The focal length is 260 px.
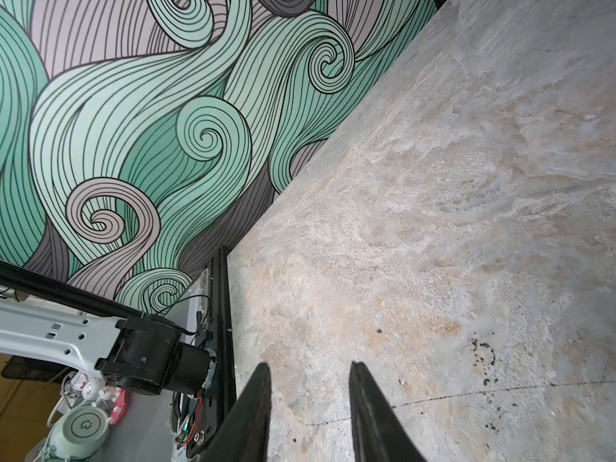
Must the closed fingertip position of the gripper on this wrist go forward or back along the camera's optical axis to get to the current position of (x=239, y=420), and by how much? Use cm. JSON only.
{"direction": "back", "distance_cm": 2.2}

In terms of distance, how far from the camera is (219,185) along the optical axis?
618 millimetres

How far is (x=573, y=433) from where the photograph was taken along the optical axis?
157mm

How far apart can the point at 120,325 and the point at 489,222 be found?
0.452 meters

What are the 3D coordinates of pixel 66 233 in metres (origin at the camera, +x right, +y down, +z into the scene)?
(-0.529, 0.004, 0.571)

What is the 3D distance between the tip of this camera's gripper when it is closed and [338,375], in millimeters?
212

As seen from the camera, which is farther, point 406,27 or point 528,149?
point 406,27

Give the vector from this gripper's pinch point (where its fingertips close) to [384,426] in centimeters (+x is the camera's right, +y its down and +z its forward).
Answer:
(1.9, -0.4, -3.1)

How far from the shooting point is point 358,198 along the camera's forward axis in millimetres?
404

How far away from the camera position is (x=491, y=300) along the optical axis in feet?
0.715

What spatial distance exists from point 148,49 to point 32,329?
44.4 cm

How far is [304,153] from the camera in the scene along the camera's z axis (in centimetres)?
63.6

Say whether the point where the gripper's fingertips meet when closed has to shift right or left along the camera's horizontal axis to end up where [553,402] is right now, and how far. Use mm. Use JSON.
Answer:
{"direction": "right", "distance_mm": 158}

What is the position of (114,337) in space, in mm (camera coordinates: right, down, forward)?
(-251, 129, 339)

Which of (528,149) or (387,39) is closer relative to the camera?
(528,149)

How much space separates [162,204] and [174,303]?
0.272 meters

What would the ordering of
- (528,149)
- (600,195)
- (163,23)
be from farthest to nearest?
(163,23), (528,149), (600,195)

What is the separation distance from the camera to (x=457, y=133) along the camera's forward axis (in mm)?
330

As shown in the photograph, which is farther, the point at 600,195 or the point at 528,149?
the point at 528,149

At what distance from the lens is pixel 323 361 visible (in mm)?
302

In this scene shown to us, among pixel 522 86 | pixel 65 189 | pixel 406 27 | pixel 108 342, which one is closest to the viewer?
pixel 522 86

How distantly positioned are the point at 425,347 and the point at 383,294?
6.8cm

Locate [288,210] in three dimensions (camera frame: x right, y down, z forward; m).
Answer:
(-0.038, -0.041, 0.538)

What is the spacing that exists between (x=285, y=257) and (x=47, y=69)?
1.648ft

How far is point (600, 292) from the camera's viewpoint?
0.579 ft

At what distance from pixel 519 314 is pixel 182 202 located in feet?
2.054

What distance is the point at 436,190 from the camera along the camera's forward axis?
309 mm
